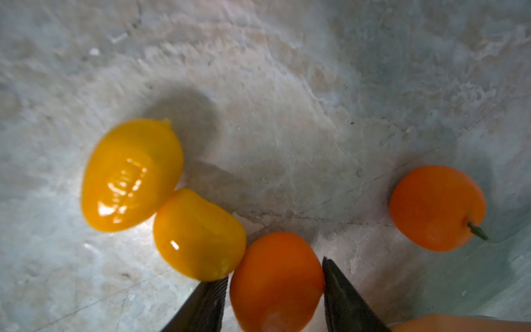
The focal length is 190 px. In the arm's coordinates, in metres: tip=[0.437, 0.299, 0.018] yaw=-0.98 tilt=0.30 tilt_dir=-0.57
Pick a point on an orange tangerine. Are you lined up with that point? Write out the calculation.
Orange tangerine: at (277, 287)
Spot straight below the gripper: (270, 270)
Error right in the picture ≈ -0.001 m
Error up in the picture ≈ 0.011 m, after correcting for the viewing angle (in raw pixels, the point is below the landing spot)
Picture right, in the arm's axes = (cos(yaw), sin(yaw)) = (cos(-0.98), sin(-0.98)) = (0.557, -0.830)
Picture up, in the arm's axes = (-sin(yaw), cos(yaw)) = (0.830, 0.557)
Move = error right · picture right + error up · picture up = -0.001 · (0.557, -0.830) + 0.011 · (0.830, 0.557) = (0.009, 0.007) m
Goal = tip + move = (0.437, 0.299) + (0.009, 0.007) = (0.446, 0.306) m
Length of the move = √(0.009² + 0.007²) = 0.011 m
Lined up (within 0.02 m)? 0.011 < 0.02, so yes
